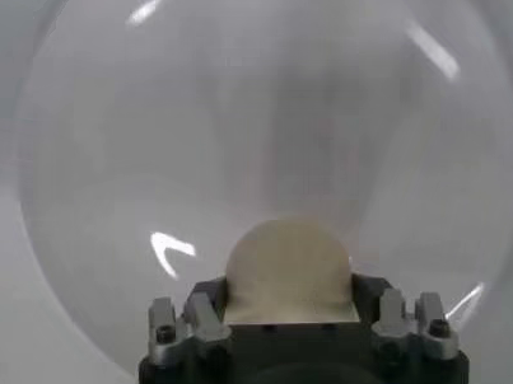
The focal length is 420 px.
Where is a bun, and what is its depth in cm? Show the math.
Position in the image: (289, 272)
Opposite edges: (226, 272), (350, 270)
Span in pixels = √((350 - 226)² + (272 - 270)²) = 124 px
Physical span ≈ 6.8 cm
Distance = focal length · physical span / span in pixels = 420 · 6.8 / 124 = 23.0 cm
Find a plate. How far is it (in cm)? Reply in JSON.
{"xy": [126, 148], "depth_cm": 26.2}
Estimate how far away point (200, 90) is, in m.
0.264
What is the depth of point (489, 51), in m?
0.258
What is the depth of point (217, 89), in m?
0.265
